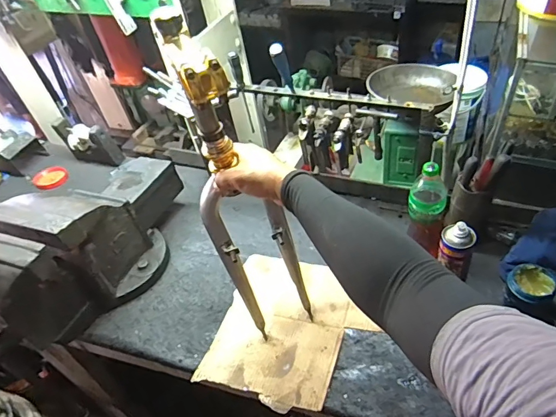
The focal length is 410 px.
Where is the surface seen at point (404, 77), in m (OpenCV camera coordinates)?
(0.364, -0.371, 1.148)

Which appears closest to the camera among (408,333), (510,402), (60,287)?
(510,402)

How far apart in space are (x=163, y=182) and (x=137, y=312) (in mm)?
358

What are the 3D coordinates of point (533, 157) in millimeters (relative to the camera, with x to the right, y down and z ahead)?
(615, -123, 914)

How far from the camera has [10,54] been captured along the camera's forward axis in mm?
1518

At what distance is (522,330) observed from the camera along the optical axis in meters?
0.283

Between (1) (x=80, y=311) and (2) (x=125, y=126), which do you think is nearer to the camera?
(1) (x=80, y=311)

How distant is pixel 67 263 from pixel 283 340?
47.4cm

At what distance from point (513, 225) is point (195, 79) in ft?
2.749

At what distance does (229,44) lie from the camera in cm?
145.2

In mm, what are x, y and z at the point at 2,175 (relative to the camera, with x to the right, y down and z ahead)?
(-845, -97, 1451)

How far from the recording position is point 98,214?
35.87 inches

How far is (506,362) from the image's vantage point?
10.39 inches

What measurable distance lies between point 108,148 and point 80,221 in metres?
0.582

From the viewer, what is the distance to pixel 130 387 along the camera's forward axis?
1.567 m

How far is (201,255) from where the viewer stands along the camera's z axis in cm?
109.2

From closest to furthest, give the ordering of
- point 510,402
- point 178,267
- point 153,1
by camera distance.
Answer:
point 510,402
point 178,267
point 153,1

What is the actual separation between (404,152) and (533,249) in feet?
1.441

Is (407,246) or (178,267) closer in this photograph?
(407,246)

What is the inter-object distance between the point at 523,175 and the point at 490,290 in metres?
0.412

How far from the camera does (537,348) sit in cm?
25.4

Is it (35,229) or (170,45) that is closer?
(170,45)

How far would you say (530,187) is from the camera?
106.8 cm
